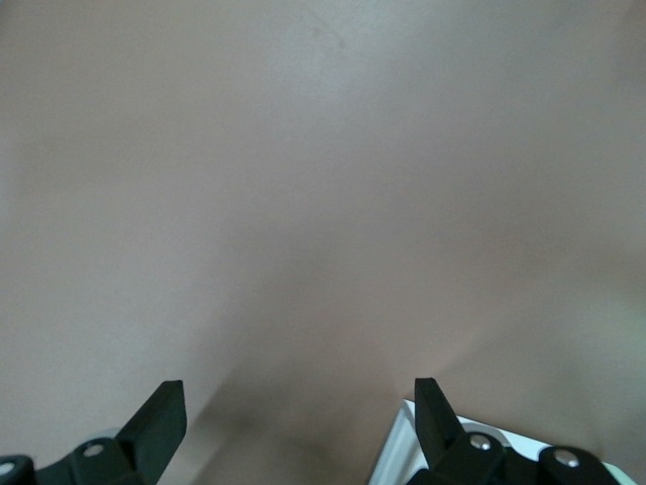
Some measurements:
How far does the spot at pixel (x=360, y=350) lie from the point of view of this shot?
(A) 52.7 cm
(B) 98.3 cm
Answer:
(A) 52.7 cm
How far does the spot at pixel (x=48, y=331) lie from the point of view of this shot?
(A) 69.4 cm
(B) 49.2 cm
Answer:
(B) 49.2 cm
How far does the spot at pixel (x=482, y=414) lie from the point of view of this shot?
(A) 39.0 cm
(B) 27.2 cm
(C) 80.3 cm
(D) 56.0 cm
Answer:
(D) 56.0 cm
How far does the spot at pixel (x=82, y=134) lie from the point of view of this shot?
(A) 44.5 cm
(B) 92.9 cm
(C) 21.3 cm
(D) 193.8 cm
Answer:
(A) 44.5 cm
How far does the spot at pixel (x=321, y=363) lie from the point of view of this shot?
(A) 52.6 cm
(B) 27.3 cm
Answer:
(A) 52.6 cm
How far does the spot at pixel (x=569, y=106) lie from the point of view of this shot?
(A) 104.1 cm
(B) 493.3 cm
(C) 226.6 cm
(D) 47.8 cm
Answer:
(D) 47.8 cm
